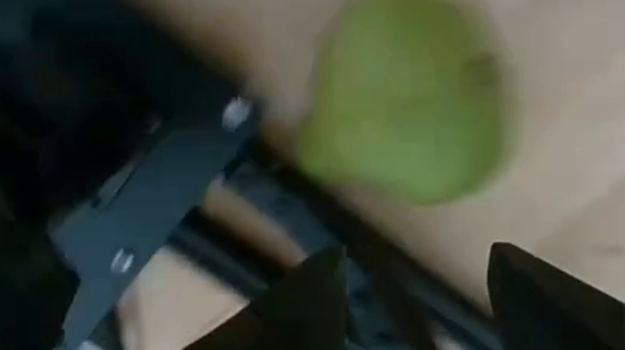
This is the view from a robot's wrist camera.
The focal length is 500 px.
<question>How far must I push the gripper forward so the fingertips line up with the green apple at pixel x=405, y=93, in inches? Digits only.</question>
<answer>4.2</answer>
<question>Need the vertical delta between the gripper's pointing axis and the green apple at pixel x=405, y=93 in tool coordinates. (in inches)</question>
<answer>up: 0.8</answer>
